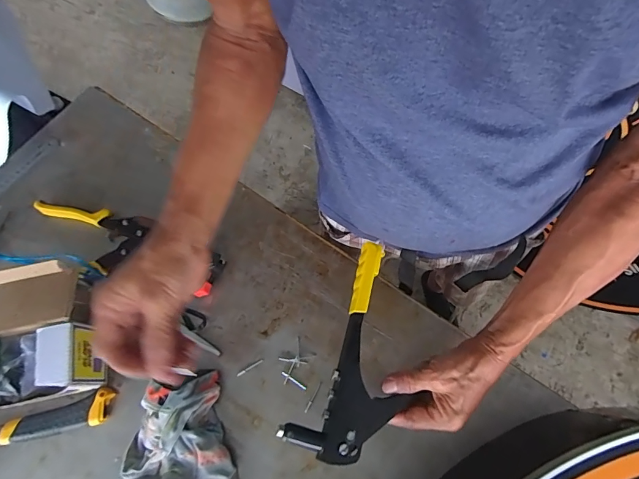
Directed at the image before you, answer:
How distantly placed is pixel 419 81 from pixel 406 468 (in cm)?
46.9

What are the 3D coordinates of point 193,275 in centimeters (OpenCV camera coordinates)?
(-11.5, 3.3, 36.1)

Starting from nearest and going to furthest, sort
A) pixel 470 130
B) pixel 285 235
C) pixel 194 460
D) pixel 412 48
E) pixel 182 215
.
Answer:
pixel 412 48 → pixel 470 130 → pixel 182 215 → pixel 194 460 → pixel 285 235

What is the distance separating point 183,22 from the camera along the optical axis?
167.8cm

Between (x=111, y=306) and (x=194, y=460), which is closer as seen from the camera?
(x=111, y=306)

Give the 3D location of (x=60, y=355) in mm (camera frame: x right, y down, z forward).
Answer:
(-300, 136, 470)

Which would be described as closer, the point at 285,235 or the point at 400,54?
the point at 400,54

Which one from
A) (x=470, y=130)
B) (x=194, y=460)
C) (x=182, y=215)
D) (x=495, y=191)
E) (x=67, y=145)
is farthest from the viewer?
(x=67, y=145)

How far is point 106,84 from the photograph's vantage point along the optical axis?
173.7 cm

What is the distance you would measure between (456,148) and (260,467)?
1.478ft

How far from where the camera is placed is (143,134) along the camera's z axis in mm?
668

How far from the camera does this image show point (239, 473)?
19.40 inches

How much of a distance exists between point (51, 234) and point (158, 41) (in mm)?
1541

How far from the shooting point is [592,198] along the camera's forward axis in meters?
0.350

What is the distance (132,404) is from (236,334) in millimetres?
157

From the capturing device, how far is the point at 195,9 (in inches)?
65.93

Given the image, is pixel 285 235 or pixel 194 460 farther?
pixel 285 235

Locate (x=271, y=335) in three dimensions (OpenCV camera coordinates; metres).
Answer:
(-0.067, 0.137, 0.548)

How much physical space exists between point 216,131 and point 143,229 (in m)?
0.270

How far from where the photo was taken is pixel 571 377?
120.9 cm

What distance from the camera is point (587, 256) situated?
343 mm

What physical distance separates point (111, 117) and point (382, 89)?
596mm

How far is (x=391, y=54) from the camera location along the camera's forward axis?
231 millimetres
